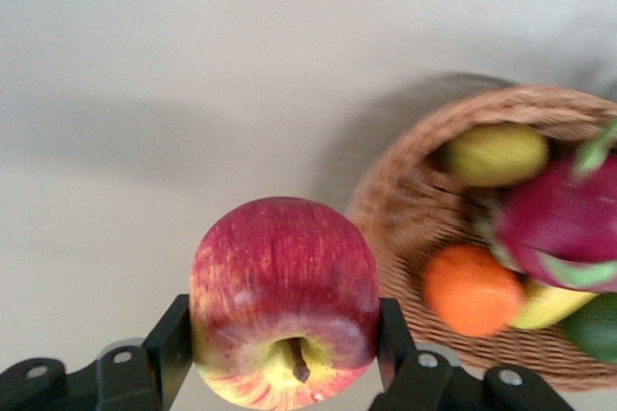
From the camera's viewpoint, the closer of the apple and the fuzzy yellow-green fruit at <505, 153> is the apple.
